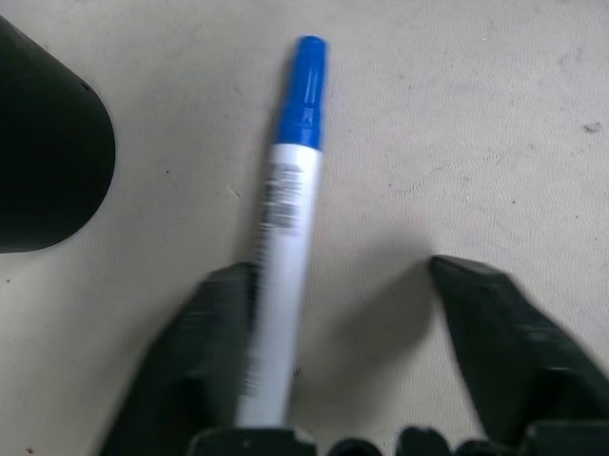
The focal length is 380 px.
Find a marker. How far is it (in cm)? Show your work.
Location: (295, 163)
Edge pixels: (261, 229), (309, 235)
Size in pixels = √((309 - 261)² + (235 - 229)²) = 48 px
Actual size ≈ 1.3 cm
Distance = focal length × actual size / size in pixels = 380 × 1.3 / 48 = 10.3 cm
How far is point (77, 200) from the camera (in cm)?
10.7
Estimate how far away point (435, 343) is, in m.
0.105
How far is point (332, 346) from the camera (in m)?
0.106
